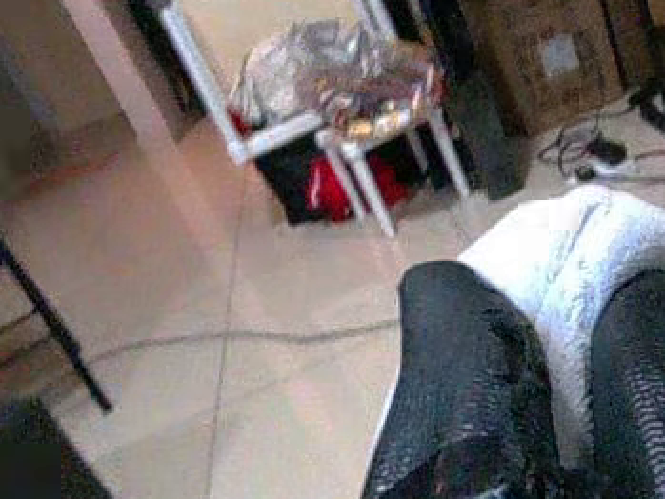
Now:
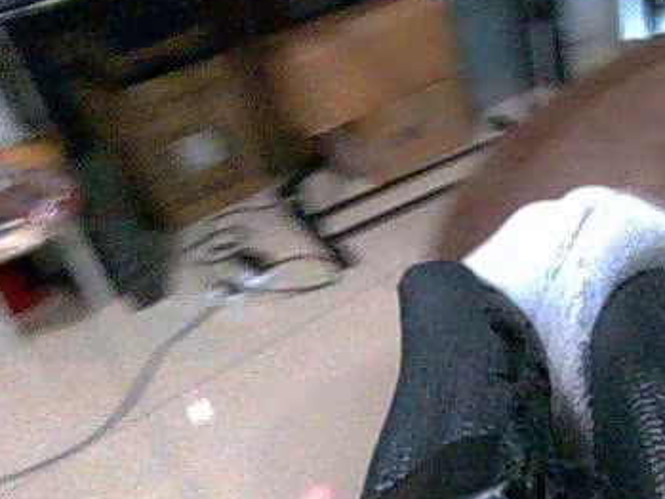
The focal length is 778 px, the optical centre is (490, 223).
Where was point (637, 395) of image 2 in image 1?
on the gripper
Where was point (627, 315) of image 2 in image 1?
on the gripper
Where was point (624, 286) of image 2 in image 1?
on the gripper
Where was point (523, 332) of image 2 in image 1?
on the gripper
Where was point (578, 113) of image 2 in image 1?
out of view
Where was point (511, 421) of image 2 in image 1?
on the gripper
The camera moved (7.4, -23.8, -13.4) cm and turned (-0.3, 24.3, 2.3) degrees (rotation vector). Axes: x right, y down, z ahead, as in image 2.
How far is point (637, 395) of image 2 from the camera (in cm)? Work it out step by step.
Match in image 1: it moves with the camera, so can't triangulate
Depth ≈ 6.7 cm
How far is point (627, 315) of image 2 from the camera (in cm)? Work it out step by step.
Match in image 1: it moves with the camera, so can't triangulate
Depth ≈ 7.7 cm
